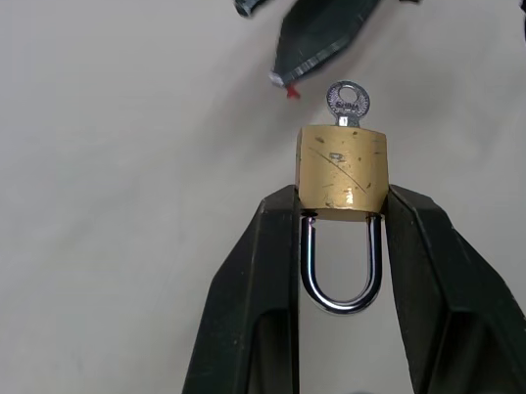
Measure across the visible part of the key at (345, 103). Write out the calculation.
True span: about 1.2 cm
Opposite edges: (327, 103), (369, 103)
Span in the image = 369 - 327 = 42 px
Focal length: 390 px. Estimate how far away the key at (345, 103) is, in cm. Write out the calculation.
Depth = focal length * true span / span in the image = 390 * 1.2 / 42 = 11.1 cm
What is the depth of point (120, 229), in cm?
16.5
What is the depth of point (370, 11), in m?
0.14
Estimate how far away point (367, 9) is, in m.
0.14
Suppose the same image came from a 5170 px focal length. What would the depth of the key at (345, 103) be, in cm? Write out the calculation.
Depth = focal length * true span / span in the image = 5170 * 1.2 / 42 = 147.7 cm
